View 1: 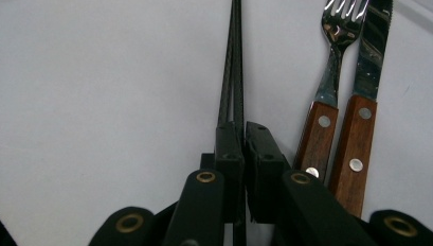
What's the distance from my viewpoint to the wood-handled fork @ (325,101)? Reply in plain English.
That's 0.117m.
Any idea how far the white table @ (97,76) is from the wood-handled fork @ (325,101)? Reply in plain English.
It comes to 0.124m.
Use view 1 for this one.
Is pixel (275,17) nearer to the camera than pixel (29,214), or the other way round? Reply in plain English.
Pretty sure it's pixel (29,214).
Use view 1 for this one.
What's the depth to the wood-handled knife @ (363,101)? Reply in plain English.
The camera is 0.115m from the wood-handled knife @ (363,101).
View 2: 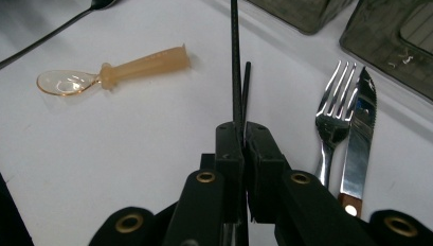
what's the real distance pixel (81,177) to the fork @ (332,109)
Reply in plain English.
Best guess: 0.192m.
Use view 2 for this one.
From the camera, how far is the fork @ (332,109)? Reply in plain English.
Its depth is about 0.172m.
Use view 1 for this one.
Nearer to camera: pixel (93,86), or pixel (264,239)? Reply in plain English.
Pixel (264,239) is closest.
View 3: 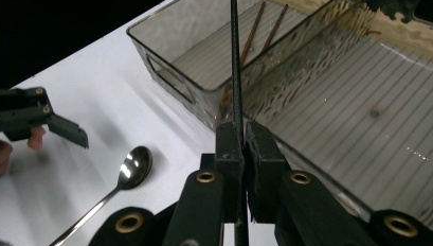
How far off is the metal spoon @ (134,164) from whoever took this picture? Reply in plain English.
The camera is 0.233m from the metal spoon @ (134,164).
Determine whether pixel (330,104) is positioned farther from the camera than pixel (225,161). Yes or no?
yes
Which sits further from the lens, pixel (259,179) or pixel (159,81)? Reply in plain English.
Pixel (159,81) is further away.
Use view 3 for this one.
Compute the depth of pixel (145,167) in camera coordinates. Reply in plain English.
I'd estimate 0.231m.
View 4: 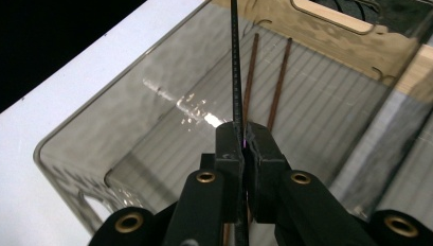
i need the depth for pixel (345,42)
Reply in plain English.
0.229m, roughly.
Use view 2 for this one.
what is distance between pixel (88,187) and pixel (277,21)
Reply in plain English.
About 0.216m.
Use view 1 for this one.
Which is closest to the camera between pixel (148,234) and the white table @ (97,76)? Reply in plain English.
Pixel (148,234) is closer to the camera.
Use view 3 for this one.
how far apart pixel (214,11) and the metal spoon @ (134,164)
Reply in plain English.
I get 0.246m.
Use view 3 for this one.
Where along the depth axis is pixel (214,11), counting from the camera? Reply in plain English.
The camera is 0.339m from pixel (214,11).
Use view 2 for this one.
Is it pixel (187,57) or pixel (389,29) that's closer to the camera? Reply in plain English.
Pixel (389,29) is nearer the lens.
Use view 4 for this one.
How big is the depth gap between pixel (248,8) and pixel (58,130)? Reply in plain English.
My estimate is 0.097m.
